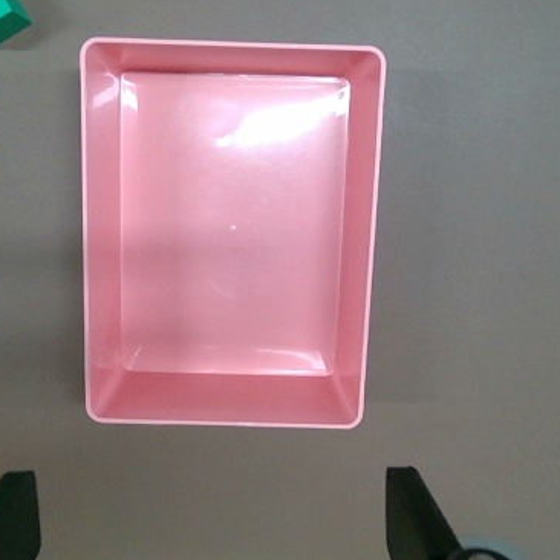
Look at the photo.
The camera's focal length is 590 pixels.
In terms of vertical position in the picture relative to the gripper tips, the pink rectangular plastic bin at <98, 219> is further up.
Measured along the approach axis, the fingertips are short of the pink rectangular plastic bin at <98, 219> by 377mm.
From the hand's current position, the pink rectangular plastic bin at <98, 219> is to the left.
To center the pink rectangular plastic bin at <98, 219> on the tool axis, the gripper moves 122mm to the left and 54mm up.
